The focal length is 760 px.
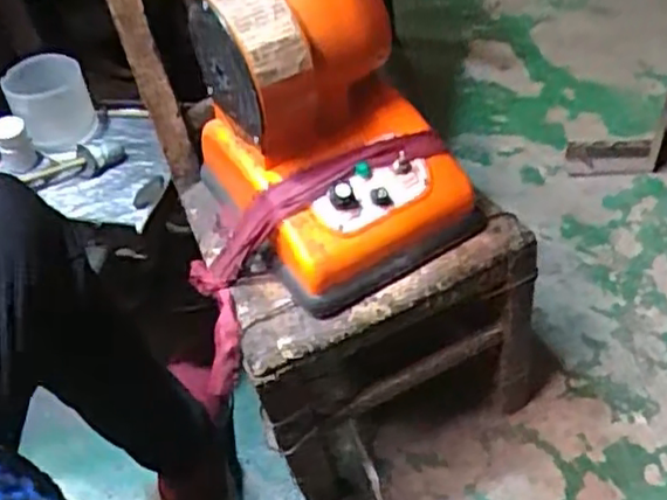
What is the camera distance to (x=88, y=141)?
86.1 cm

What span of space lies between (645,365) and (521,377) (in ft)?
0.55

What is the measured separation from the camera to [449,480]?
844mm

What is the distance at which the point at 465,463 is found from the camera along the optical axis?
0.85m

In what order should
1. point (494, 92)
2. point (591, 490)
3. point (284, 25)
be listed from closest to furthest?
point (284, 25), point (591, 490), point (494, 92)

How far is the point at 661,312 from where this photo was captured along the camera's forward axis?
0.96 meters

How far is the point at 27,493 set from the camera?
494mm

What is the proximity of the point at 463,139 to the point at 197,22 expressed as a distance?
0.63 m

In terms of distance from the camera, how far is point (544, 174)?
1094 mm

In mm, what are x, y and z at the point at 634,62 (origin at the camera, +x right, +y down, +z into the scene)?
(507, -316, 1281)

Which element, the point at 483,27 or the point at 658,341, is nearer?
the point at 658,341

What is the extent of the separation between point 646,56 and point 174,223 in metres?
0.86

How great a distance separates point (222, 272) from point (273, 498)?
0.980 feet

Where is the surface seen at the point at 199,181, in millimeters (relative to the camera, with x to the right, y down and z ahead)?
(-141, -72, 798)

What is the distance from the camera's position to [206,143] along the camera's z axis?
727mm

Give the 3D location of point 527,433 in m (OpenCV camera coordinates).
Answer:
(0.219, 0.209, 0.867)

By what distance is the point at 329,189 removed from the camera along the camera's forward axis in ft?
2.05

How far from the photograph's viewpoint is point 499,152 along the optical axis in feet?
3.74

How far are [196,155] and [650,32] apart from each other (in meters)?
0.88

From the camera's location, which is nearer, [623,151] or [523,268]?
[523,268]

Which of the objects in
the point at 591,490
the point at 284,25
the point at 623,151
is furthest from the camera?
the point at 623,151

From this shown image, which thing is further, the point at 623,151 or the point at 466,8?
the point at 466,8

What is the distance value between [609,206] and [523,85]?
0.27 m
